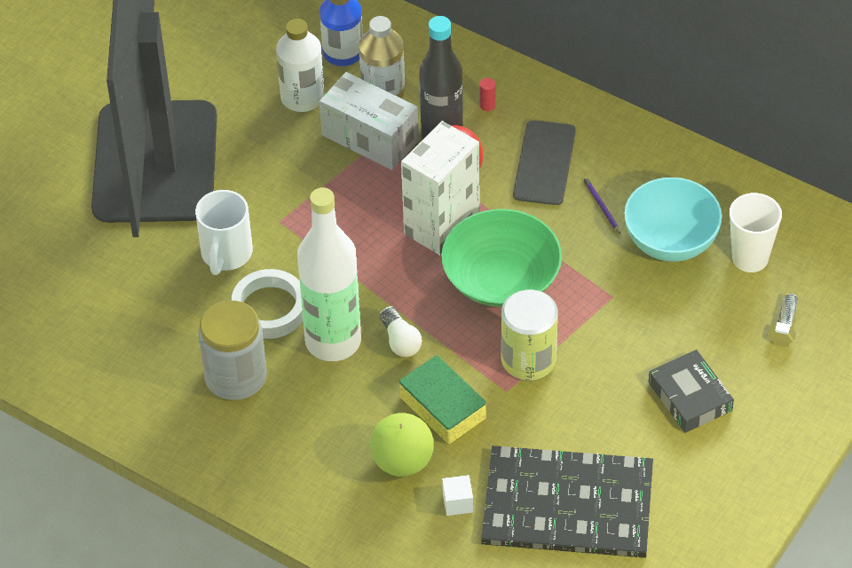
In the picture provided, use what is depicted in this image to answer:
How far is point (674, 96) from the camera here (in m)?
4.107

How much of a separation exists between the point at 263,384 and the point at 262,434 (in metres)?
0.076

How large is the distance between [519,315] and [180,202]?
0.555m

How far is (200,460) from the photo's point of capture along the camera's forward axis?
356.4 cm

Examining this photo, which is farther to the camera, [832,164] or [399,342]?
[832,164]

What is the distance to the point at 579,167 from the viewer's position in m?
3.857

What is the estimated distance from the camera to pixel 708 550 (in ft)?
11.364

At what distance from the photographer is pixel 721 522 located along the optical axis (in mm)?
3489

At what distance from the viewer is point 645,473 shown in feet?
11.554

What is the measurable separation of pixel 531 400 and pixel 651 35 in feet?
2.299

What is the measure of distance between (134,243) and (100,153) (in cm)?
16.6

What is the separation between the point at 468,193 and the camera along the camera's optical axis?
12.263ft

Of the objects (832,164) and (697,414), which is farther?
(832,164)

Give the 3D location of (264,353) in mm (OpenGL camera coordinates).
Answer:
(-217, -94, -3667)

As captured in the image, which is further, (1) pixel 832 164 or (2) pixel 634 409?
(1) pixel 832 164

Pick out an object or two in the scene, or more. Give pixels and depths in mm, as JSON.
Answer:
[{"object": "bolt", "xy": [784, 322], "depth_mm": 3653}, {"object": "book", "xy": [568, 501], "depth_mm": 3497}]

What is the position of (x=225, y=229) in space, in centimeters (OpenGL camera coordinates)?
(-27.1, 7.4, -368.7)

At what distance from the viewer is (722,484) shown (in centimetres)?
352.5
